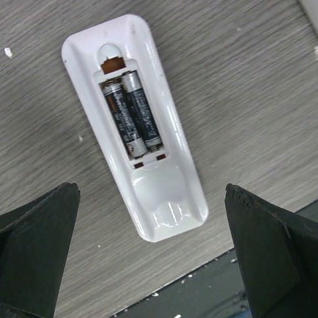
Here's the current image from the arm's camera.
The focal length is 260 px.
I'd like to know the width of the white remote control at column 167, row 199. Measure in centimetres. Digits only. 4.8
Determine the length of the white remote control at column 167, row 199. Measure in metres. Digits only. 0.130
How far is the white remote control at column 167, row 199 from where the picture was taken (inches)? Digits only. 6.5
